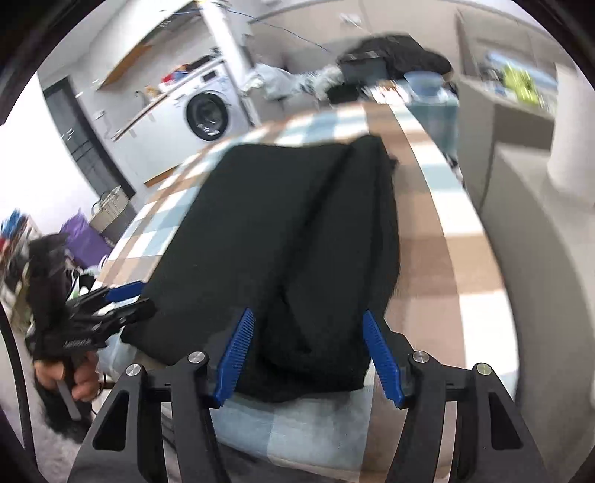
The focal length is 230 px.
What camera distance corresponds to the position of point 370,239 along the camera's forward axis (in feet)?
0.58

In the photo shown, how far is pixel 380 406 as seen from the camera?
12.2cm

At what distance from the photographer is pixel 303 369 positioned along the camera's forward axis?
5.13 inches

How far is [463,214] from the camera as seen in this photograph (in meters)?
0.20

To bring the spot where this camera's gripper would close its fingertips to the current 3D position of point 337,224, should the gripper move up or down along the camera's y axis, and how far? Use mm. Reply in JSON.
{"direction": "up", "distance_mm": 64}

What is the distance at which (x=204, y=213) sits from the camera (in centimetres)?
27.9

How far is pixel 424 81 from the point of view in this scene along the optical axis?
2.381ft

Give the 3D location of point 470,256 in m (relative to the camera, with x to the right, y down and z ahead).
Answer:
(0.148, 0.001, 0.167)

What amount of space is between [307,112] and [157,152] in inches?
100.93

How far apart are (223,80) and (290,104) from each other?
0.73 meters

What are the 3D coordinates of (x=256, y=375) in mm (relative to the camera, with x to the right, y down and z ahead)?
(-33, 79, 132)

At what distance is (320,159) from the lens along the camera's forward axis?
0.860 ft

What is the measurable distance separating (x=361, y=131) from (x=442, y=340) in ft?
1.32

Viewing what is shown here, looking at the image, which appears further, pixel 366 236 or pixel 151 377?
pixel 366 236

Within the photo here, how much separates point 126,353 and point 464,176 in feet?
3.57

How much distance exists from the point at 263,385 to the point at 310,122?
578 millimetres

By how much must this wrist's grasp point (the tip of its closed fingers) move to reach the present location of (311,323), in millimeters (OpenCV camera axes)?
(2, 9, 18)

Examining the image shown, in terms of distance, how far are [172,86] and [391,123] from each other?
236.3cm

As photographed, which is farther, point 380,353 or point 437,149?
point 437,149

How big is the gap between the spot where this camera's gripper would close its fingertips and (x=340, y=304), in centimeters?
3.3

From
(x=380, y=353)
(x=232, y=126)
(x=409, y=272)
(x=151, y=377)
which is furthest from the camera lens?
(x=232, y=126)

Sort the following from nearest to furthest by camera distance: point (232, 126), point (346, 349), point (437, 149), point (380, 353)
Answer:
point (380, 353)
point (346, 349)
point (437, 149)
point (232, 126)

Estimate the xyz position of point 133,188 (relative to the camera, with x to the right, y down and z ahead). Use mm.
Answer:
(-2538, -987, 2512)

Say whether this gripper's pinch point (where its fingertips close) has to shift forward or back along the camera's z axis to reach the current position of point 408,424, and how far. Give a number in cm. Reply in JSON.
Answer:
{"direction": "back", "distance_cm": 8.1}

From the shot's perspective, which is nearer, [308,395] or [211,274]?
[308,395]

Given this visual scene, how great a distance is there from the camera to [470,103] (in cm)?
46.4

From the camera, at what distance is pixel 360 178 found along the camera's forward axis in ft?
0.75
